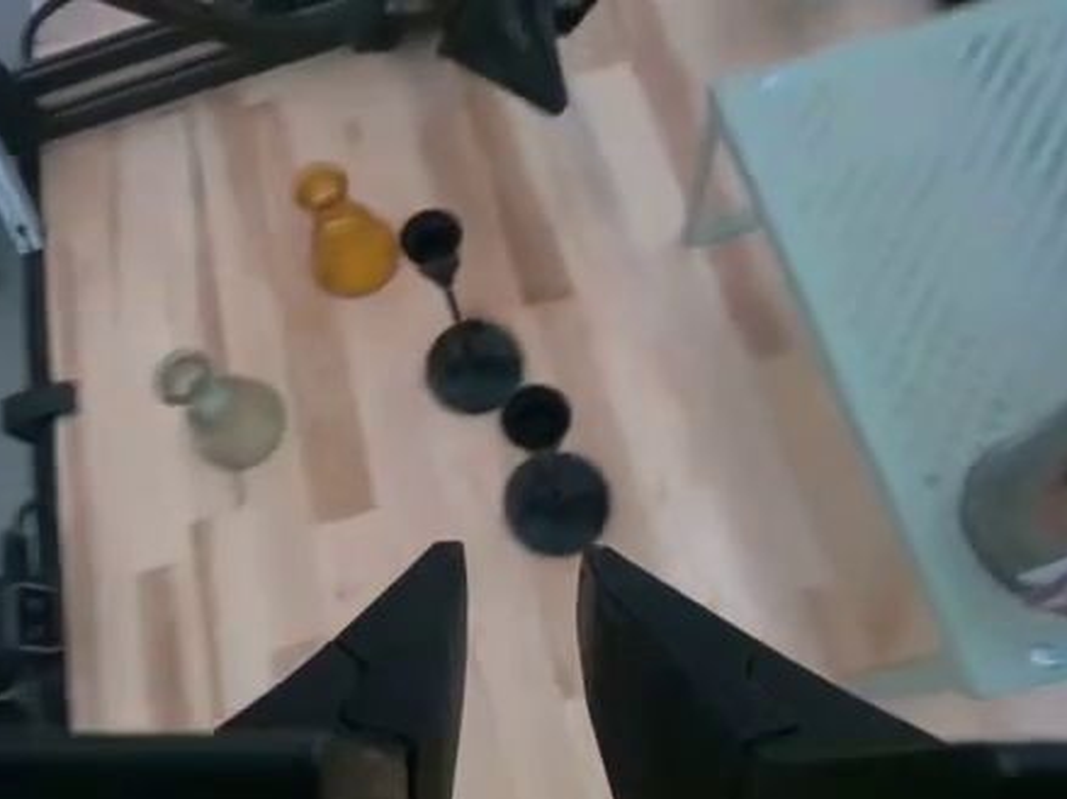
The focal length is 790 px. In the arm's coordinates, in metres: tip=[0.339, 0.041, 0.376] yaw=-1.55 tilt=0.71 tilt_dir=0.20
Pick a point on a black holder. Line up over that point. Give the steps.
Black holder: at (477, 355)
Spot straight below the gripper: (567, 683)
Error right in the image ~ -0.050 m
Error up in the image ~ 0.210 m
Image right, in the arm's axes = (cos(yaw), sin(yaw)) = (cos(-1.55), sin(-1.55)) = (0.021, -1.000)
Image up, in the arm's axes = (-sin(yaw), cos(yaw)) = (1.000, 0.021)
Move = error right * image right + error up * image up = -0.050 * (0.021, -1.000) + 0.210 * (1.000, 0.021) = (0.209, 0.054) m
Goal = tip + move = (0.339, 0.041) + (0.209, 0.054) = (0.548, 0.095) m
Distance to move = sqrt(0.209**2 + 0.054**2) = 0.216 m
Lined up to begin with (within 0.02 m)? 0.216 >= 0.02, so no
